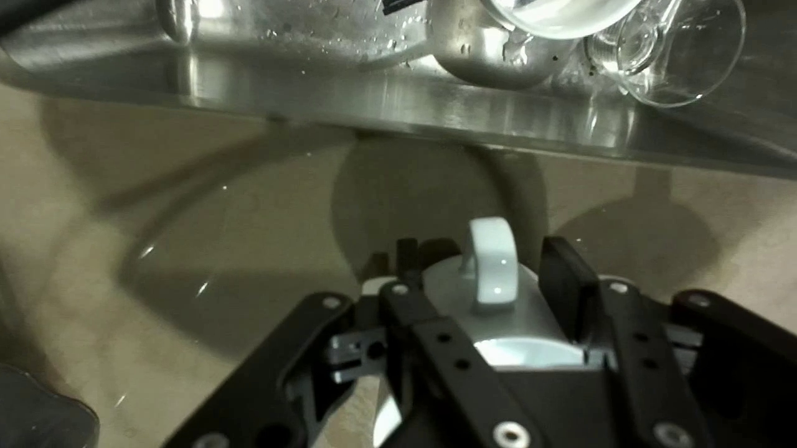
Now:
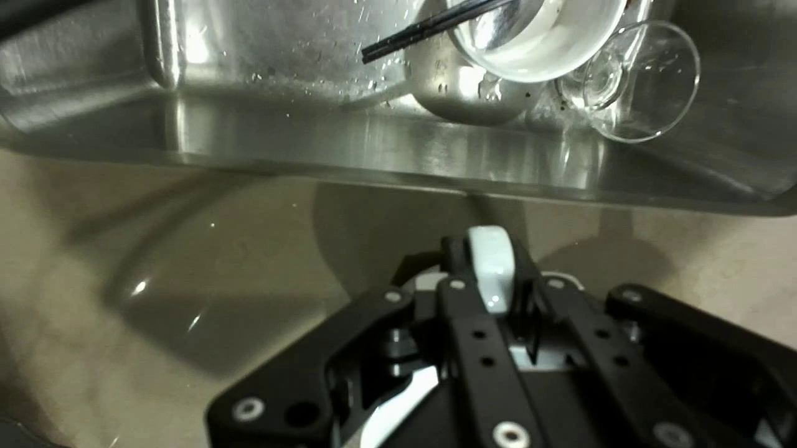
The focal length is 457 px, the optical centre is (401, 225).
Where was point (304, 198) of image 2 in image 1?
[319, 147]
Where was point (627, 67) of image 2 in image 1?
[664, 29]
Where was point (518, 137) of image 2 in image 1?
[544, 101]
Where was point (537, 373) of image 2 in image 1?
on the gripper
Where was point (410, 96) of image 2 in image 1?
[430, 57]
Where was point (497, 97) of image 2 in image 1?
[522, 60]
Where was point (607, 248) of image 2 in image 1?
[641, 211]
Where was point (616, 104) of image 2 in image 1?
[650, 69]
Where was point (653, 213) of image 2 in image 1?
[694, 174]
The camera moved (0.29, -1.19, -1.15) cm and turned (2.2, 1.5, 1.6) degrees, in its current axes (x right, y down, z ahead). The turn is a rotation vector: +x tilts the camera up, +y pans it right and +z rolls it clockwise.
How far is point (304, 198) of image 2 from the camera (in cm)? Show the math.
Same point in image 1: (319, 147)
Lens distortion: small
Without the rotation = (319, 147) rotated by (-2.2, -1.5, -1.6) degrees = (305, 167)
Parallax in y = 167 - 198 = -31 px
Pixels from centre = 167 - 225 = -58 px
Depth = (focal length * move down - pixels from centre * move ahead) / parallax = (457 * (-1.19) - (-58) * (-1.15)) / (-31) = (-543.83 - 66.7) / (-31) = -610.53 / (-31) = 19.7 cm
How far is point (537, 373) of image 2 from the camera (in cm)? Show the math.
Same point in image 1: it moves with the camera, so can't triangulate
Depth: about 9.6 cm
